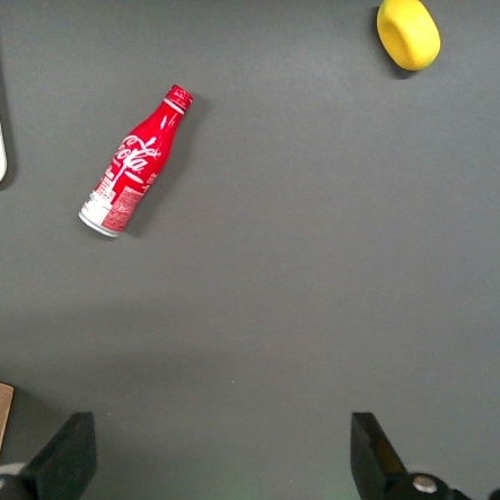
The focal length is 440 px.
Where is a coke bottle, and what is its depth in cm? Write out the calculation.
Location: (141, 157)
Opposite edges: (95, 228), (183, 89)
Size in the image = sqrt((183 - 95)**2 + (228 - 89)**2) = 165 px
Physical size ~ 18.5 cm
Distance = focal length * physical size / size in the image = 440 * 18.5 / 165 = 49.3 cm
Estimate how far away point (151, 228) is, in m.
0.543
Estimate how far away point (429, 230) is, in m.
0.555
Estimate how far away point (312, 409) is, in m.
0.606
